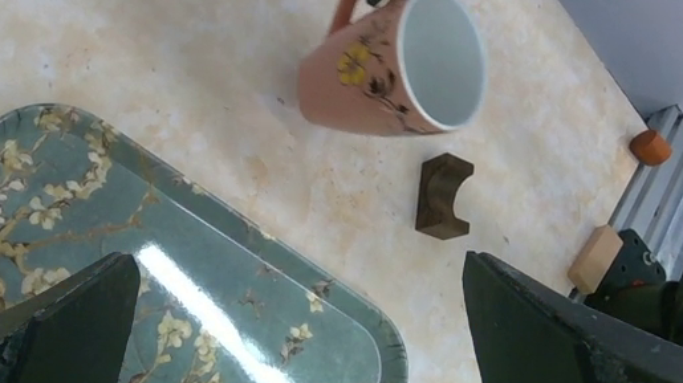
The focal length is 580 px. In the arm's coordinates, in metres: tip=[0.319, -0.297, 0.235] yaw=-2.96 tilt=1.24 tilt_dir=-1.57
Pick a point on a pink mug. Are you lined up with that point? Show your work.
Pink mug: pixel (393, 77)
Where the gripper would land if lowered vertically: (130, 333)
Offset right in the picture ≈ 0.097 m
Offset up in the picture ≈ 0.124 m
Picture right, in the arm's axes = (cos(yaw), sin(yaw)) = (cos(-2.96), sin(-2.96)) = (-0.984, -0.181)
Picture up, in the arm's axes = (-sin(yaw), cos(yaw)) = (0.181, -0.984)
Move = offset right * picture right + offset up * picture up = 0.097 * (-0.984, -0.181) + 0.124 * (0.181, -0.984) = (-0.073, -0.140) m
New position = tip + move = (0.319, -0.297) + (-0.073, -0.140) = (0.246, -0.437) m
Distance to move = sqrt((-0.073)^2 + (-0.140)^2) = 0.158 m
Lined up (within 0.02 m)? 0.158 >= 0.02, so no
